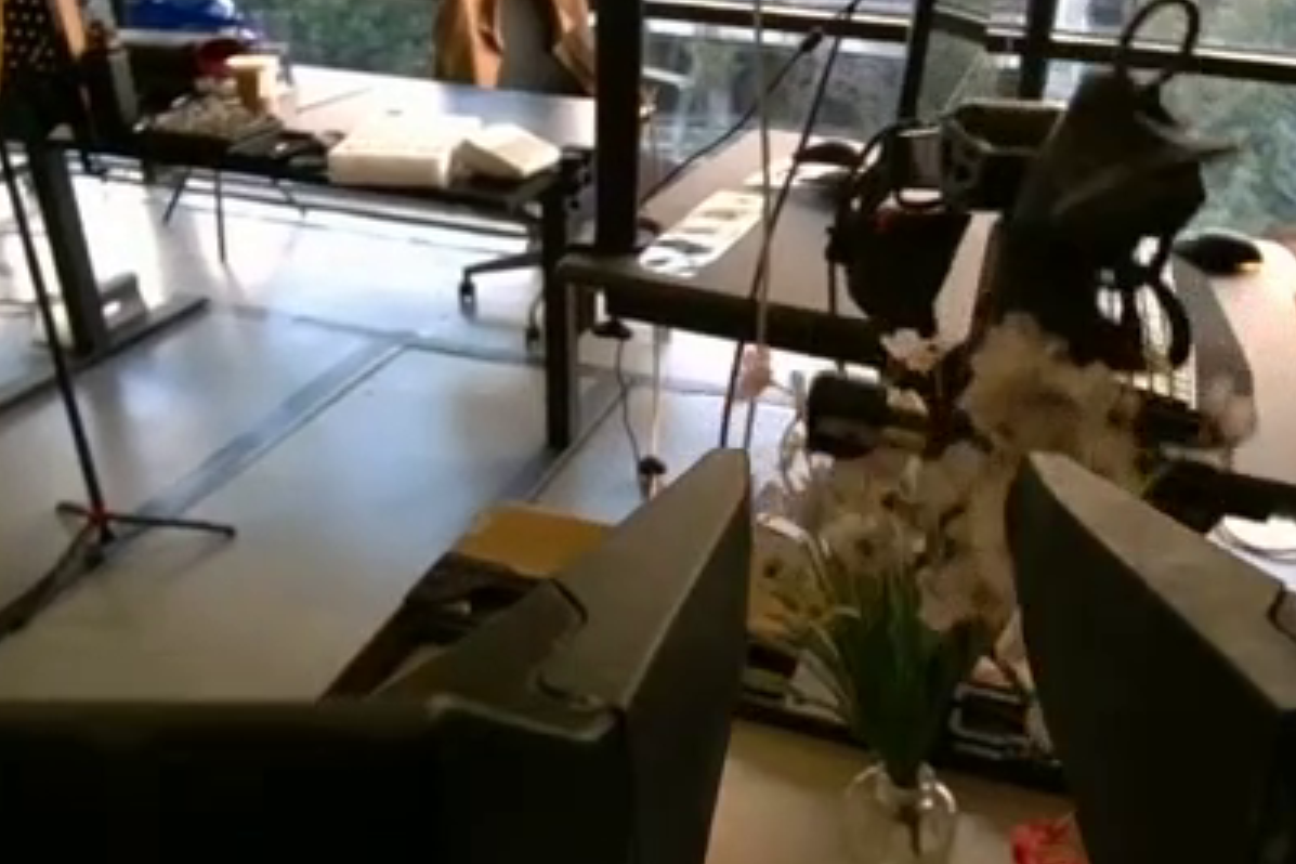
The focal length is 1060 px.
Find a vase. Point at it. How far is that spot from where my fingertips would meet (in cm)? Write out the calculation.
Where the fingertips would meet: at (890, 499), depth ≈ 11.0 cm
Vase: at (894, 813), depth ≈ 63.6 cm
Ahead = object depth − fingertip depth = 63.6 − 11.0 = 52.6 cm
Right of the fingertips ≈ 5.2 cm
Down from the fingertips ≈ 28.3 cm
Straight-line distance = √(ahead² + right² + down²) = √(52.6² + 5.2² + 28.3²) = 60.0 cm
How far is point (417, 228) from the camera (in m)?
3.980
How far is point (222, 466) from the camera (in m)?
2.479
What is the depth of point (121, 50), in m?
2.116
